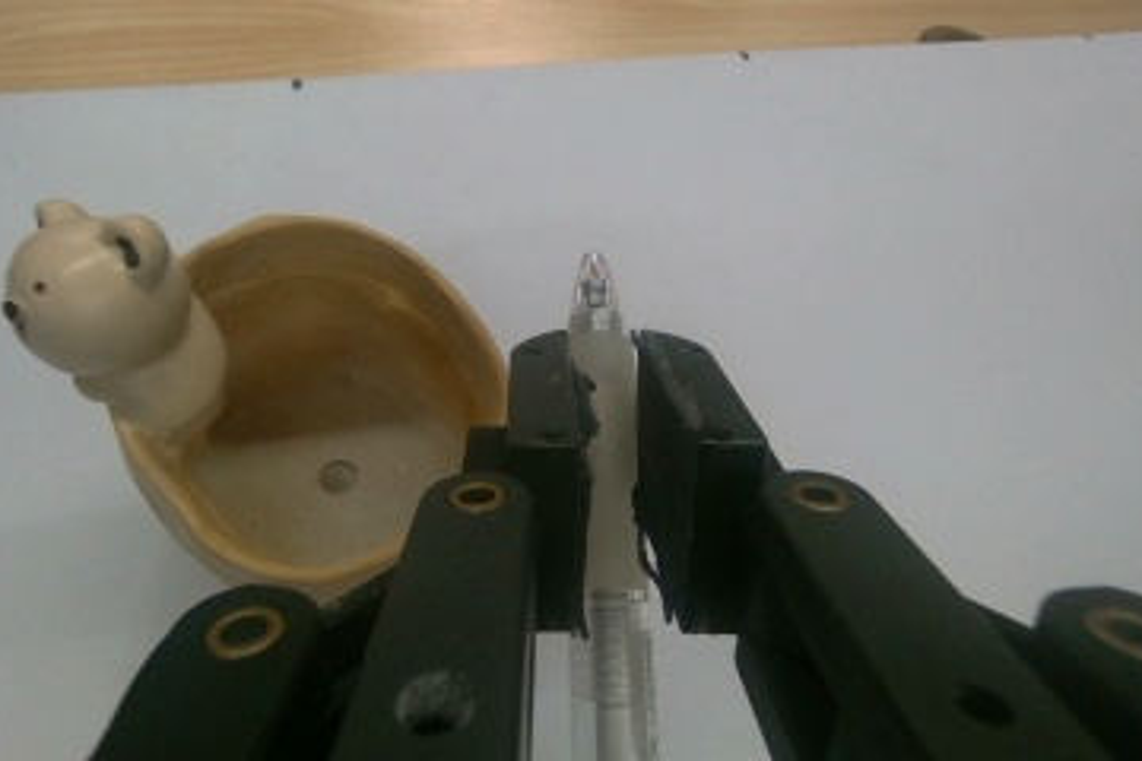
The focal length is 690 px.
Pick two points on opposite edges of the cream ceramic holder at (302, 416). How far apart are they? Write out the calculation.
Actual span ~ 6.3 cm
Edges: (129, 468), (369, 228)
Apparent span = sqrt((369 - 129)**2 + (468 - 228)**2) = 339 px
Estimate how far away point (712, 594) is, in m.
0.084
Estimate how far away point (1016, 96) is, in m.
0.326
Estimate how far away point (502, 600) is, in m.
0.060
